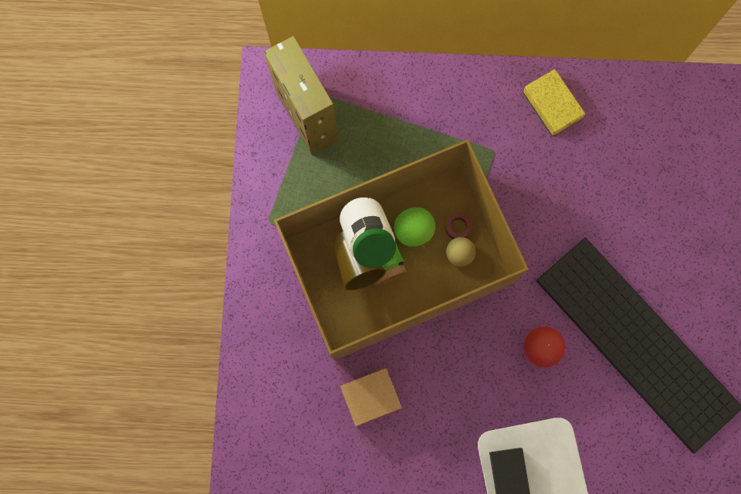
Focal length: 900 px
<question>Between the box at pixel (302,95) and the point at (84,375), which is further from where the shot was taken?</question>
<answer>the point at (84,375)</answer>
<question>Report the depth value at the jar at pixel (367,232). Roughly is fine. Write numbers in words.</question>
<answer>one hundred fifty-three centimetres</answer>
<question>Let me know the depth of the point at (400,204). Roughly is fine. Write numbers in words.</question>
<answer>one hundred seventy-eight centimetres</answer>
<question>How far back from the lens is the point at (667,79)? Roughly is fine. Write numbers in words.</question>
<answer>one hundred eighty-three centimetres</answer>
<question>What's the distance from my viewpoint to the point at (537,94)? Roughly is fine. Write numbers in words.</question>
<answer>one hundred seventy-nine centimetres</answer>
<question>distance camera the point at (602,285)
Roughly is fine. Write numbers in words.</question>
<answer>one hundred seventy-four centimetres</answer>
